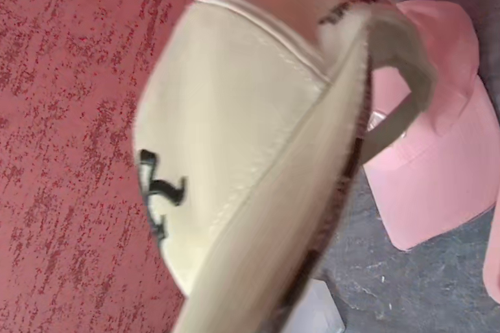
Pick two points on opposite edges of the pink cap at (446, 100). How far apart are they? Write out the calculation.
Actual size ≈ 23.9 cm
Endpoints: (417, 244), (465, 13)
Size in pixels = √((465 - 417)² + (244 - 13)²) = 236 px
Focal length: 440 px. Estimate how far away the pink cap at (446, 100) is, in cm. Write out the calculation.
Depth = focal length · actual size / size in pixels = 440 · 23.9 / 236 = 44.6 cm
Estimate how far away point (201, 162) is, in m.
0.174
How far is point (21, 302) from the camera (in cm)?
59.5
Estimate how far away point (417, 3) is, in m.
0.478
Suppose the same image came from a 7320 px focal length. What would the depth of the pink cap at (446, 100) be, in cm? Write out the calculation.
Depth = focal length · actual size / size in pixels = 7320 · 23.9 / 236 = 741.3 cm
